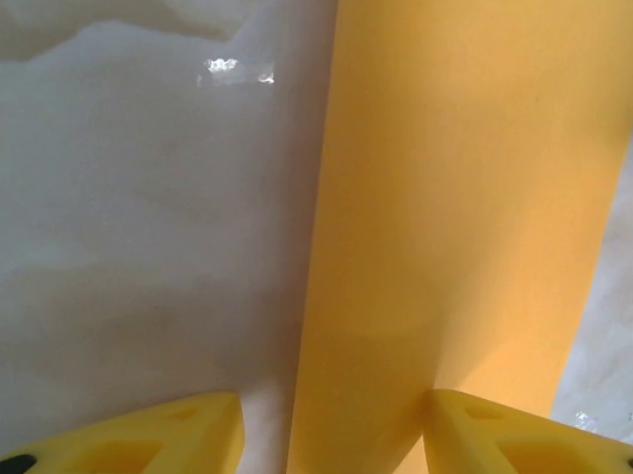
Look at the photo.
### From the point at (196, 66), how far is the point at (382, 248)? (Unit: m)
0.042 metres

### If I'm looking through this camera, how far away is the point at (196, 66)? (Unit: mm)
70 millimetres

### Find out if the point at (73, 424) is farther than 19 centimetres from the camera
no

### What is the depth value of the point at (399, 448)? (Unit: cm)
9.9 centimetres

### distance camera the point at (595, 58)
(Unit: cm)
9.3 centimetres

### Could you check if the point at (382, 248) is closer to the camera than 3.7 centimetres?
no

